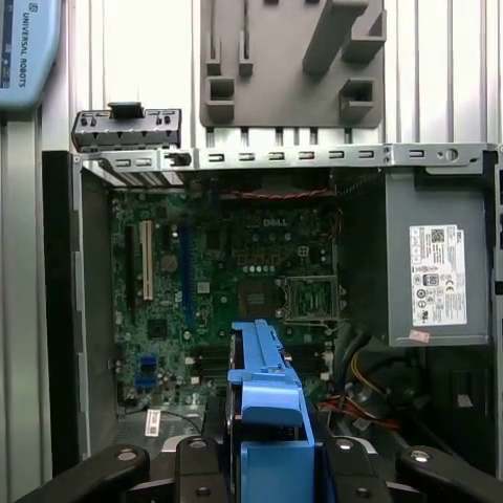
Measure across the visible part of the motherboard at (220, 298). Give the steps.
True span ≈ 24.8 cm
Opposite edges: (114, 301), (341, 295)
Span in the image = sqrt((341 - 114)^2 + (301 - 295)^2) = 227 px
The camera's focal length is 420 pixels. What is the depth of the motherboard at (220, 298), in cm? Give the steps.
Depth = focal length * true span / span in the image = 420 * 24.8 / 227 = 45.9 cm
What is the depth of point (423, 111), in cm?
48.0
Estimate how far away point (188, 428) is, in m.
0.452
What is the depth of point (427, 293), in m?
0.320
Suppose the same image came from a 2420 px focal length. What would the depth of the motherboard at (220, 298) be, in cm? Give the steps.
Depth = focal length * true span / span in the image = 2420 * 24.8 / 227 = 264.4 cm
